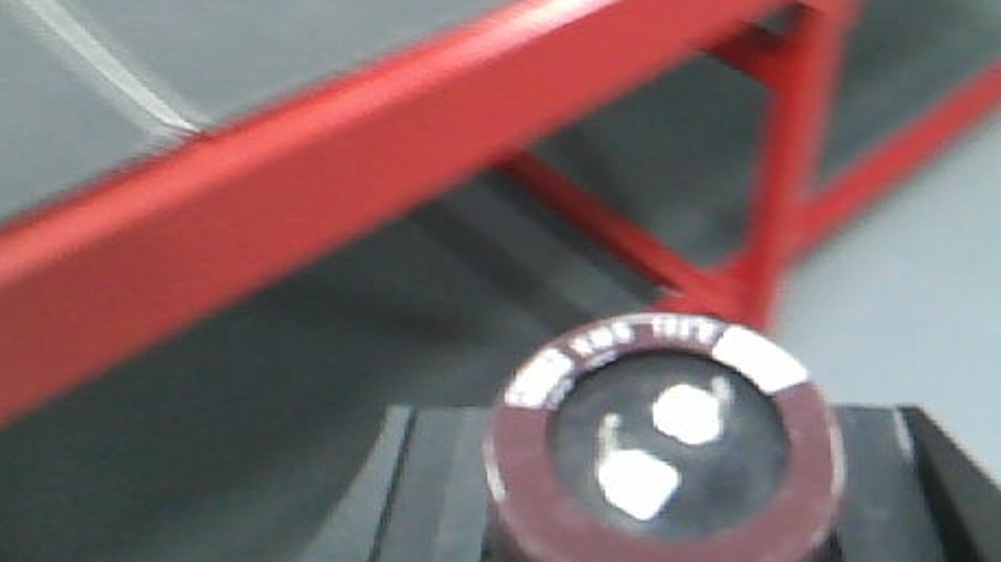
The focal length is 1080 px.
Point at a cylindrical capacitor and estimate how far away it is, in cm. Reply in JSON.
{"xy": [665, 451], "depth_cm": 9.6}
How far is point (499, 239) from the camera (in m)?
1.61
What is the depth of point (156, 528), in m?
1.24
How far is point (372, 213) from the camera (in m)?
0.70
